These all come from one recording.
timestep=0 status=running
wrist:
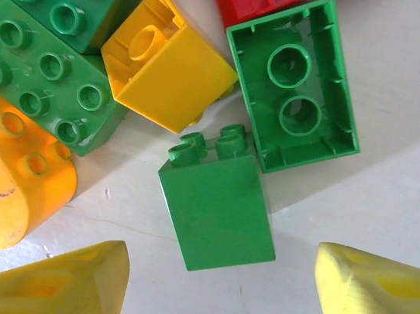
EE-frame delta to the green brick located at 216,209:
0.2 centimetres to the left, then 1.0 centimetres up, then 1.0 centimetres forward
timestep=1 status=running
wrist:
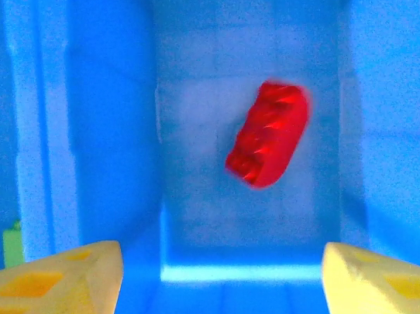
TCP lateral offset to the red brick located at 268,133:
2.7 centimetres to the right
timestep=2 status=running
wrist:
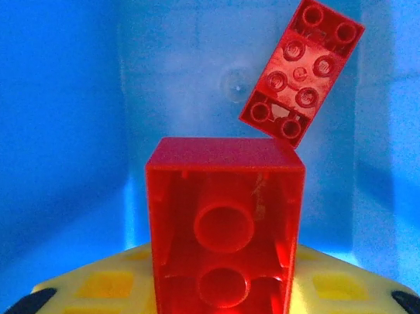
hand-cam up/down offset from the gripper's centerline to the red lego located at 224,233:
2.6 centimetres up
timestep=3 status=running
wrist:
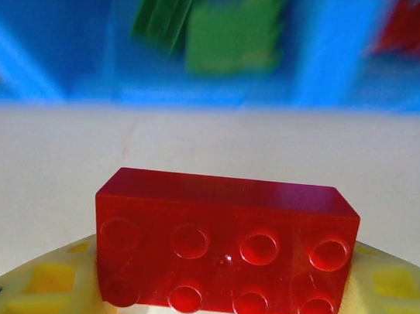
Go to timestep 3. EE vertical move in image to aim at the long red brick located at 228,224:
up
